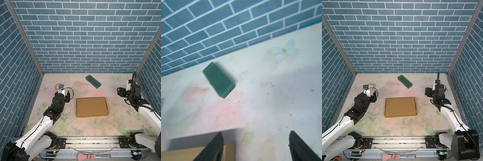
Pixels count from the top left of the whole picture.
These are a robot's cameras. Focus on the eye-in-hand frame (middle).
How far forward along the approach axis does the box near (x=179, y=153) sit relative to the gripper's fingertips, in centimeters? 8.1 cm forward.
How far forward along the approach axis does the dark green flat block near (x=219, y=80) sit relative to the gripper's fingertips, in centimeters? 28.4 cm forward.
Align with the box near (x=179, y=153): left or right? Pretty sure it's left.
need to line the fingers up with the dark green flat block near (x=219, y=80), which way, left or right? Left, judging by the image.
